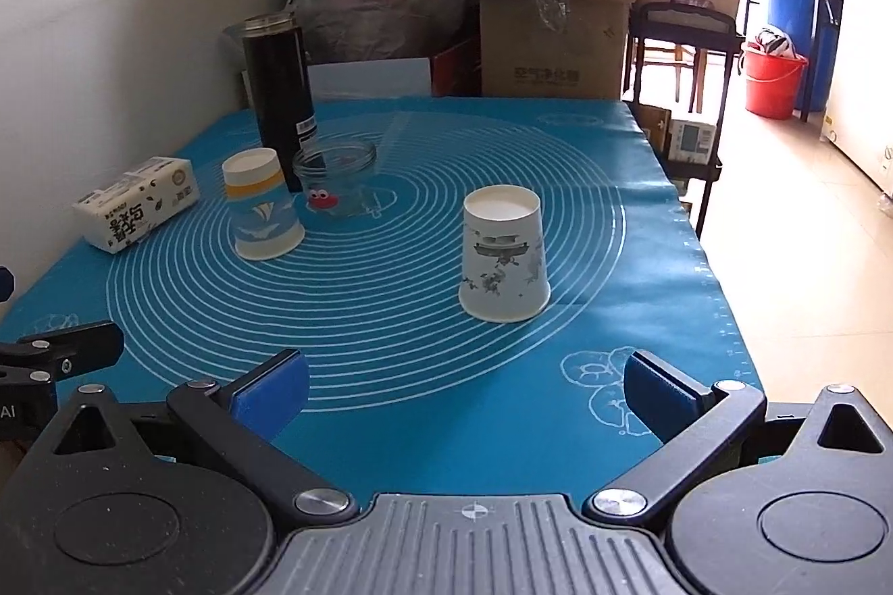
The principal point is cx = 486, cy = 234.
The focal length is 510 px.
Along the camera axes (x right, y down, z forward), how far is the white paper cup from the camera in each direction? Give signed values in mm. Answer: (16, 9, 325)
